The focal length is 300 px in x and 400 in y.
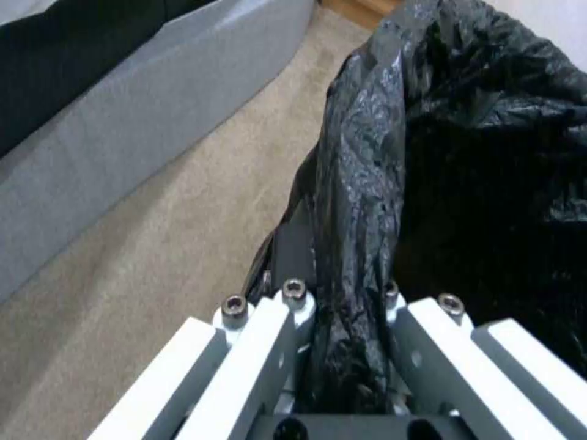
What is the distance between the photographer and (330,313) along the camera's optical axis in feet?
0.302

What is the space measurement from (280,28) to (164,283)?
494 mm

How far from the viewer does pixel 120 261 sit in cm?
47.7

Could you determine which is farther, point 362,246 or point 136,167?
point 136,167

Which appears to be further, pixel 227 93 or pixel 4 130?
pixel 227 93

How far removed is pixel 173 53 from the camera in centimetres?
46.9

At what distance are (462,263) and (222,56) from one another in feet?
1.651

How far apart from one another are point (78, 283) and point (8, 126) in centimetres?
20.9

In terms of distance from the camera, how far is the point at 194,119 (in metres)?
0.579

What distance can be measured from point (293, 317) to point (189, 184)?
0.527 metres

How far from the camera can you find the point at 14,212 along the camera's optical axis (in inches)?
14.39

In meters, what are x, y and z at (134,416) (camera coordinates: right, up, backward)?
(-0.034, -0.031, -0.062)

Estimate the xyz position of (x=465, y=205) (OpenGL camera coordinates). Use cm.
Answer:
(11.6, 0.8, -20.3)

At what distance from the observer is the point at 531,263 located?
0.200m

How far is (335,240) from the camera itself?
0.100 meters

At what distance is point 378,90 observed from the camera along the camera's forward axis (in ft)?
0.405

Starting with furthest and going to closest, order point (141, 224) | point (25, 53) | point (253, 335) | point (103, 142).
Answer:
1. point (141, 224)
2. point (103, 142)
3. point (25, 53)
4. point (253, 335)

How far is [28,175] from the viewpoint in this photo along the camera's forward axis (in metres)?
0.360

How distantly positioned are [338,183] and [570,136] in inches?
5.99

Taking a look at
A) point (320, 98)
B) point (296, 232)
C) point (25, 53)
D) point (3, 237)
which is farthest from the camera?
point (320, 98)

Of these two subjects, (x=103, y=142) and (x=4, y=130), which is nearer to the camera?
(x=4, y=130)

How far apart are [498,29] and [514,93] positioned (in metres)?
0.029

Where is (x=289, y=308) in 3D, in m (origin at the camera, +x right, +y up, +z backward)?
(-0.002, -0.021, -0.096)
